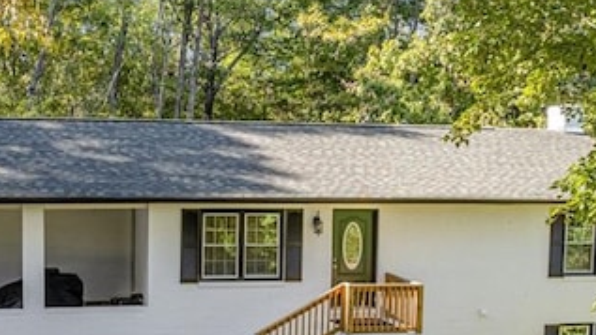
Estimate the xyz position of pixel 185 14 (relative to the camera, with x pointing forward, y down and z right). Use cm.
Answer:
(2434, -533, -397)

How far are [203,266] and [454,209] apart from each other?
411 centimetres

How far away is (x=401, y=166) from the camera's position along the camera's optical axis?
39.8 ft

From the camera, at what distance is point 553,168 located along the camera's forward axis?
13.0 meters

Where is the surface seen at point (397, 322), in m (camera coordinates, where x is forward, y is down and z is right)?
(9.94, 2.19, 1.37)

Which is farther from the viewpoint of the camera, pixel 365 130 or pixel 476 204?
pixel 365 130

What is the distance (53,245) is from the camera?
11.9 m

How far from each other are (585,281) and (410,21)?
1396 centimetres

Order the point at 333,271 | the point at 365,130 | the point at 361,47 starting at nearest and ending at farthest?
the point at 333,271
the point at 365,130
the point at 361,47

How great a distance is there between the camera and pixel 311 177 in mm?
11116

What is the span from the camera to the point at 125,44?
2461cm

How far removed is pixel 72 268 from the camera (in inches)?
474

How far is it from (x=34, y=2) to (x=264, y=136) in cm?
770

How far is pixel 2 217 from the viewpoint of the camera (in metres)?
11.5

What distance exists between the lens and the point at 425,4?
2192 cm

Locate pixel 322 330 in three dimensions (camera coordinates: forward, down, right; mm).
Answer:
(9950, 2330, 338)

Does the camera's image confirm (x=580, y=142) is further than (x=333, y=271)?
Yes

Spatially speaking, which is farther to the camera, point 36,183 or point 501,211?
point 501,211

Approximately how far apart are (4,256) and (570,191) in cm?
947

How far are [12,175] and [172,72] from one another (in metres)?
16.3

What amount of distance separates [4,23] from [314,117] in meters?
18.7

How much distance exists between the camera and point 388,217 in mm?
11241

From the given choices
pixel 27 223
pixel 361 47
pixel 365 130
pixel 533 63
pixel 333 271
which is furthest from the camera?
pixel 361 47
